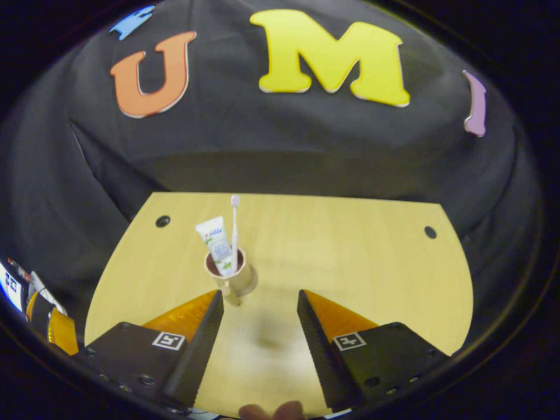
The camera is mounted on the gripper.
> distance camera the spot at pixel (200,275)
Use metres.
About 0.399 metres.
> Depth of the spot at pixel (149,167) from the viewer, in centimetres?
Approximately 50.9 centimetres.
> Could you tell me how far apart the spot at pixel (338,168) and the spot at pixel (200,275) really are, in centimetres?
Looks like 46.6 centimetres.
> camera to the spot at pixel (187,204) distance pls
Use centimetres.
Looks like 61.7 centimetres.
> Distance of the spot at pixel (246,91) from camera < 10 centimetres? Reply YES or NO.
NO
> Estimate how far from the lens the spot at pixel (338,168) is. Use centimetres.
About 46.7 centimetres.
